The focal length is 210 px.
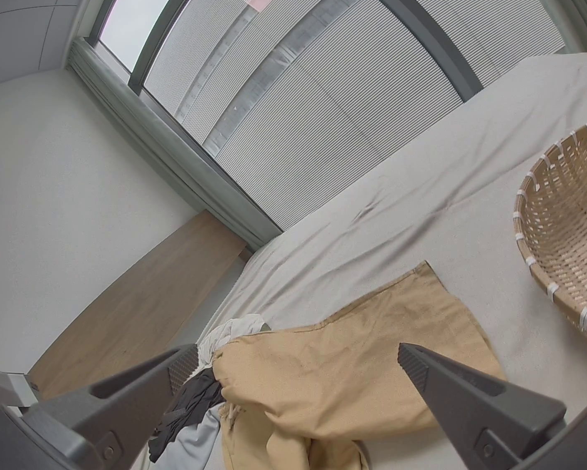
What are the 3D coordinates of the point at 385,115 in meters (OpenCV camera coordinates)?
(0.469, -0.614, 0.970)

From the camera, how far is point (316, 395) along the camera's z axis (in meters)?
0.22

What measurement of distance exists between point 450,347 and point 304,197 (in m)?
1.22

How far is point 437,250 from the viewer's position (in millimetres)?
305

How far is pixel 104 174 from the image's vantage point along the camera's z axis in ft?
3.56

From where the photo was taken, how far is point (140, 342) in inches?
30.22

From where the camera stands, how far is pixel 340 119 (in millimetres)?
1054

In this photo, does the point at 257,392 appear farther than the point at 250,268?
No

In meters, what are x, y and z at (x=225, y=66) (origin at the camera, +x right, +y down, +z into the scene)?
(-0.406, -1.000, 1.056)

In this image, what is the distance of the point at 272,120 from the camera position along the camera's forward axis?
1.16 metres

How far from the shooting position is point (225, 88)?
1.13 m

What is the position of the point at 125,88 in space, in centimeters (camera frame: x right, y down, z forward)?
(-117.7, -102.5, 109.0)

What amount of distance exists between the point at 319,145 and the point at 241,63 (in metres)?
0.67

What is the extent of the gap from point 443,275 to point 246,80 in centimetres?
133.8

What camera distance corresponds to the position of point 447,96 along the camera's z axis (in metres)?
0.82

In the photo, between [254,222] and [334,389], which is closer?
[334,389]

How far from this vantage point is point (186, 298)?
1031 millimetres

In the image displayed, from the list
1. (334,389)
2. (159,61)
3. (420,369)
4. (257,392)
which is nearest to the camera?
(420,369)

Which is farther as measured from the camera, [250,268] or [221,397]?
[250,268]

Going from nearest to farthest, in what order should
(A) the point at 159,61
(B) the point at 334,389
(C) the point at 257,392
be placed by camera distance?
(B) the point at 334,389 < (C) the point at 257,392 < (A) the point at 159,61

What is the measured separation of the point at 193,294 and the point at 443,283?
113.3 cm

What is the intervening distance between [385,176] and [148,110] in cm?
149.8

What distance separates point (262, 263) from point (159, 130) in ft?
3.56
